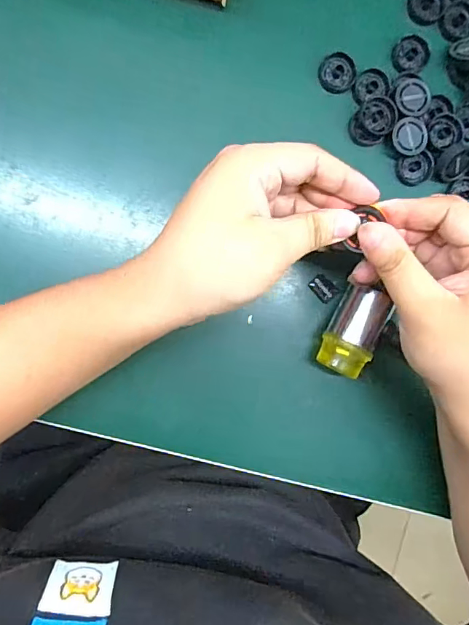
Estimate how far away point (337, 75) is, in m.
0.320
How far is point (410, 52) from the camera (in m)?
0.327
